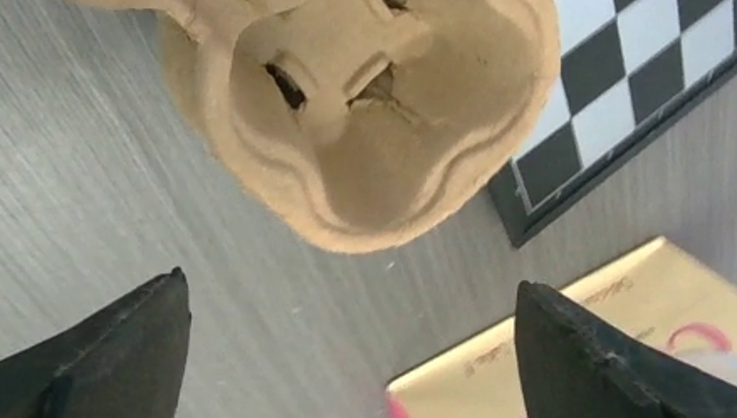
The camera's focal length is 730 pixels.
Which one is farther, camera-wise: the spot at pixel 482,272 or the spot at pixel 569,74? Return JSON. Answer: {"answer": "spot at pixel 482,272"}
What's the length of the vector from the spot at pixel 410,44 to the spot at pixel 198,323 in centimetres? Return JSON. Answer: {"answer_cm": 15.6}
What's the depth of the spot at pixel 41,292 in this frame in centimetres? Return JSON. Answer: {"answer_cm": 27.6}
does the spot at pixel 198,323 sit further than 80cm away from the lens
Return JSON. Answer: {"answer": false}
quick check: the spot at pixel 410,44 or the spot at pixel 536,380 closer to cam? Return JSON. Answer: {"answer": "spot at pixel 536,380"}
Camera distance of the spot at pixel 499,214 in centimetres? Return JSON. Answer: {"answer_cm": 35.1}
